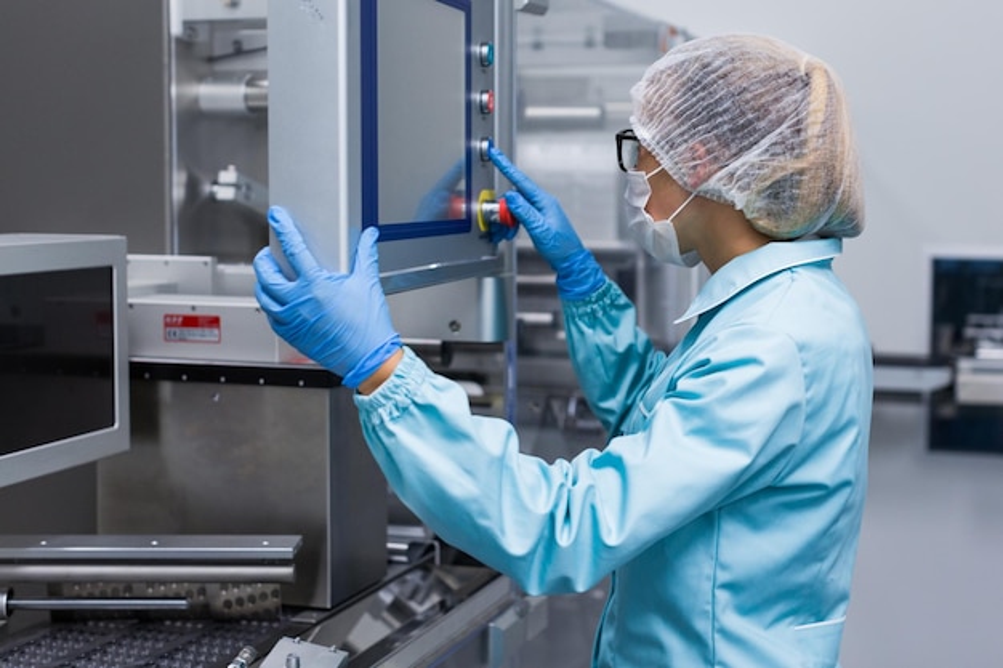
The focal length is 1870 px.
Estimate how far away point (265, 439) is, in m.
2.248
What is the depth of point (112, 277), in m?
2.188
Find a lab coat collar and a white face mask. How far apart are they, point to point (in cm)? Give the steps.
Lab coat collar: pixel (758, 269), depth ~ 196.0 cm
White face mask: pixel (652, 228), depth ~ 200.7 cm
Difference in the image plane ~ 11.6 cm
Depth difference = 200.7 - 196.0 = 4.7 cm
Distance = sqrt(difference in the image plane**2 + depth difference**2) = sqrt(11.6**2 + 4.7**2) = 12.5 cm
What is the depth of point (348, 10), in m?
1.745
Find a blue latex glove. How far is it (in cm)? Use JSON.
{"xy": [327, 305], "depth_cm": 176.1}
